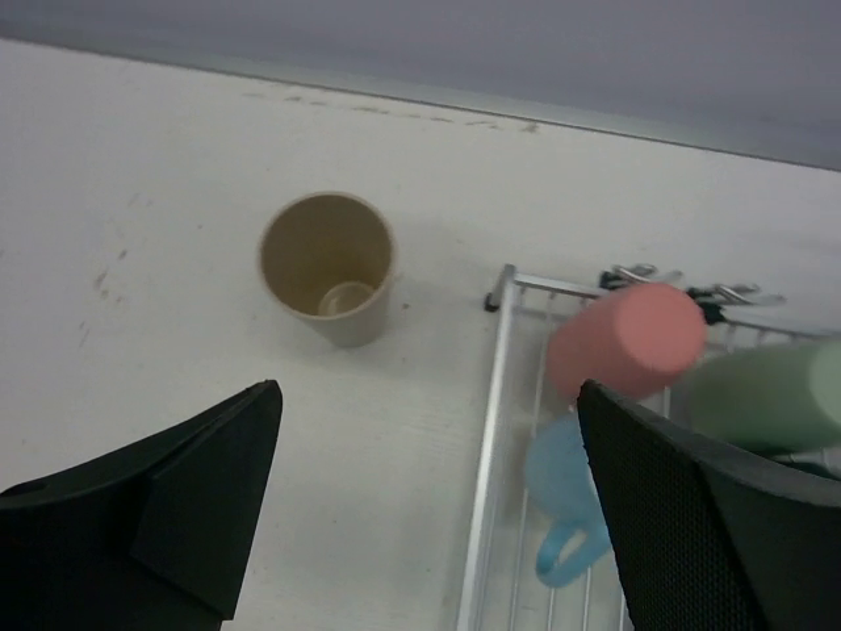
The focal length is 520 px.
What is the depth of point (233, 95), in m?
0.503
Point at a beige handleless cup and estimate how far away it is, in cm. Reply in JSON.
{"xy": [329, 253], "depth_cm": 39.0}
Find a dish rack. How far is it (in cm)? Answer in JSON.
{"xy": [503, 597], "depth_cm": 38.4}
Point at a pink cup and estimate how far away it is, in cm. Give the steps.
Pixel: (632, 342)
Edges: (602, 298), (650, 395)
Apparent size = √((650 - 602)² + (395 - 298)²) = 108 px
True size ≈ 6.3 cm
Distance from the camera = focal length × true size / apparent size = 520 × 6.3 / 108 = 30.3 cm
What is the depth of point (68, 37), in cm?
53.0
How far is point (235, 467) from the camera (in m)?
0.117
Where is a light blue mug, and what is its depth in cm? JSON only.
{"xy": [561, 489], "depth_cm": 29.4}
